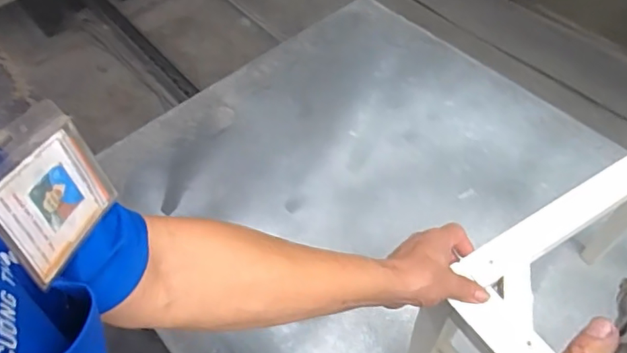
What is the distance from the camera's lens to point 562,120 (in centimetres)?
123.7

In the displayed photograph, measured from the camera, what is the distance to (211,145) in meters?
1.306

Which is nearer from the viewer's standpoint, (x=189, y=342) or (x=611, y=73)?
(x=189, y=342)

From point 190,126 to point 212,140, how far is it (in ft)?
0.235

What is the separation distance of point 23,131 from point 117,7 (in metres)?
2.130

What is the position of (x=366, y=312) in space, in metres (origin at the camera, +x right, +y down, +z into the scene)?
(0.104, 0.267, 1.052)

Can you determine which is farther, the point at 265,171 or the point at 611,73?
the point at 611,73

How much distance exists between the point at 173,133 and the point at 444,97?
26.81 inches

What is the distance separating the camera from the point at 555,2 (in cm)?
201.2

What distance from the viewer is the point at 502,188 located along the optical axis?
1.141 m

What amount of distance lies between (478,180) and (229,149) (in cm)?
58.2

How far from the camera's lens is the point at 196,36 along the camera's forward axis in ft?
6.938

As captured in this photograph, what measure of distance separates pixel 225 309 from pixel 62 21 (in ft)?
7.806

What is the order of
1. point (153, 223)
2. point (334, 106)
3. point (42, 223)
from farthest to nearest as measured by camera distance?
1. point (334, 106)
2. point (153, 223)
3. point (42, 223)

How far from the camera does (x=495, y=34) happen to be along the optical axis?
2054 mm

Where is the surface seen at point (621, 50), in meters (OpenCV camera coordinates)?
(1.037, -0.425, 1.836)

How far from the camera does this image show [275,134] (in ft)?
4.281

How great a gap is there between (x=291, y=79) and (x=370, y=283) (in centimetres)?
96.5

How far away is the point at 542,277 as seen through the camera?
3.564 ft

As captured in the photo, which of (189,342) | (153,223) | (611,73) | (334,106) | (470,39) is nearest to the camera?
(153,223)

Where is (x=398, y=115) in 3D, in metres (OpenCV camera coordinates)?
(0.205, -0.147, 1.300)

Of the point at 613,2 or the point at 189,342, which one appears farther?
the point at 613,2

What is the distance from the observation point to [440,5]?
2.184m
